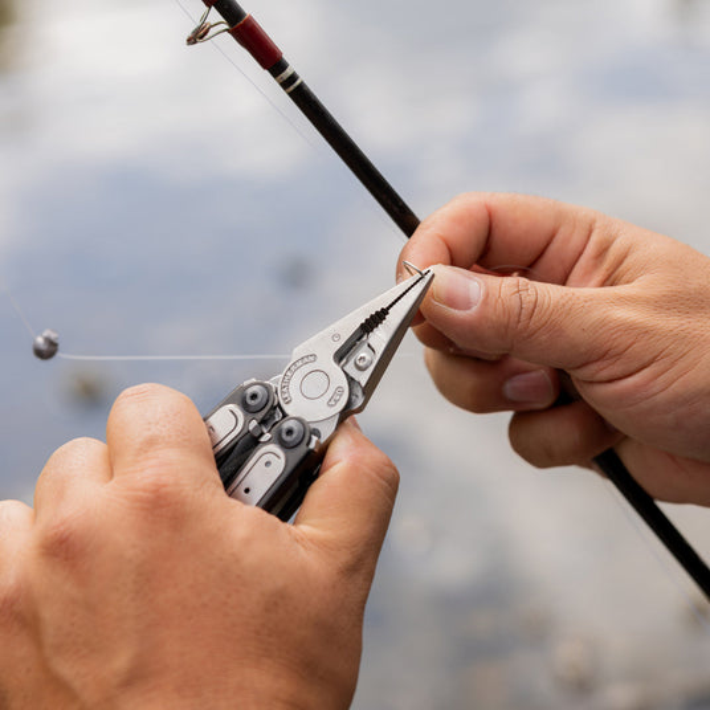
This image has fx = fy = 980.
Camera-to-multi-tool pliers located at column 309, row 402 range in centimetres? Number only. 30.6
